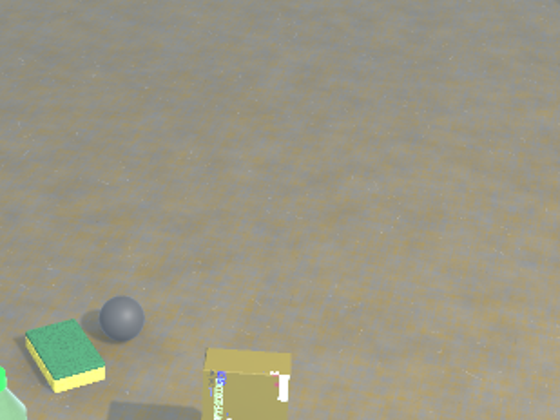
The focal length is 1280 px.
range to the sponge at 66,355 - 151 centimetres.
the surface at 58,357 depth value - 150 centimetres.
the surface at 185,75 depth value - 224 centimetres.
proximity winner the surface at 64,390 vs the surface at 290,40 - The surface at 64,390.
